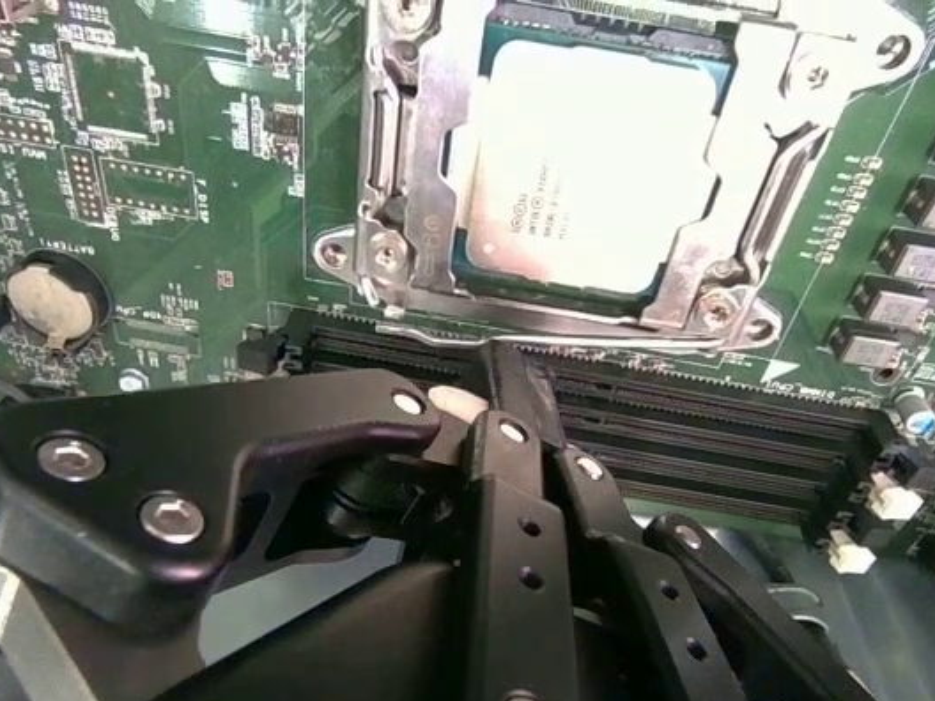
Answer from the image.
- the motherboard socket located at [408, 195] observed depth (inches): 5.4
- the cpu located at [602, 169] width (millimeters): 45
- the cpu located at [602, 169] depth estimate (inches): 5.1
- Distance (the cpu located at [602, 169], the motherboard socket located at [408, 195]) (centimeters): 3.8
